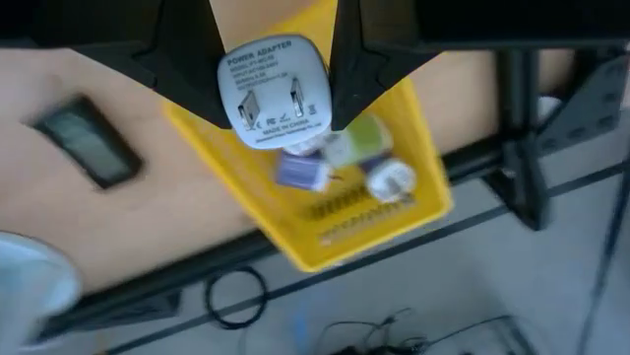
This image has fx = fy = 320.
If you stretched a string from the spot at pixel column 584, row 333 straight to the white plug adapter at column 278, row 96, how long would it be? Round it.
~318 cm
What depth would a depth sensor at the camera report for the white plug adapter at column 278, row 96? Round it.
The depth is 9 cm.
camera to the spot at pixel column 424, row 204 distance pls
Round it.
Roughly 21 cm.
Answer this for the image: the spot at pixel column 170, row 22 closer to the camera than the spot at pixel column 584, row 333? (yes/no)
yes
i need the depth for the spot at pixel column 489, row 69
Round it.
Maybe 22 cm.
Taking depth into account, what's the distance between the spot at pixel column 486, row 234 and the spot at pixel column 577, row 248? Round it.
61 cm or so.
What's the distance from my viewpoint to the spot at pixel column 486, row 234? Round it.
155 cm.
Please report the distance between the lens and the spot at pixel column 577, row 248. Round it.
171 cm or so.
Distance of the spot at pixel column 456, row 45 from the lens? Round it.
Estimated at 4 cm.
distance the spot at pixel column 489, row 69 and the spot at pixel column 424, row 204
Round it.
That's roughly 10 cm.
